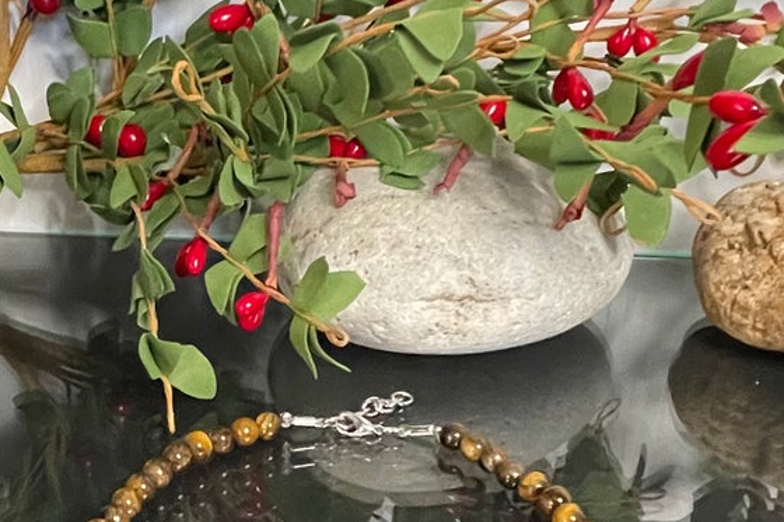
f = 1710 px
Input: The light gray stone @ (457, 258), length end to end (inches)? A rough figure will do. Format: JSON
Output: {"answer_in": 3}
Input: Say the depth of the light gray stone @ (457, 258). Give it in inches. A rough figure will do. Format: JSON
Output: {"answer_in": 14}
